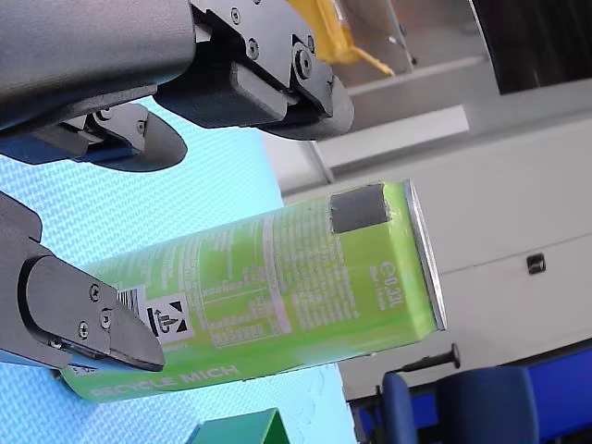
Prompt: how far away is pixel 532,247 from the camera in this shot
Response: 220.0 centimetres

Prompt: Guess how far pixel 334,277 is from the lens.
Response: 18.7 centimetres

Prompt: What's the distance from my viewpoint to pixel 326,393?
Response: 59.7 centimetres

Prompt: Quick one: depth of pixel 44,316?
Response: 11.3 centimetres

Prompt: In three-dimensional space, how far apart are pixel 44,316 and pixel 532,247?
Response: 237.4 centimetres

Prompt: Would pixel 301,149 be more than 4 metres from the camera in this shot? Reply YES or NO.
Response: NO

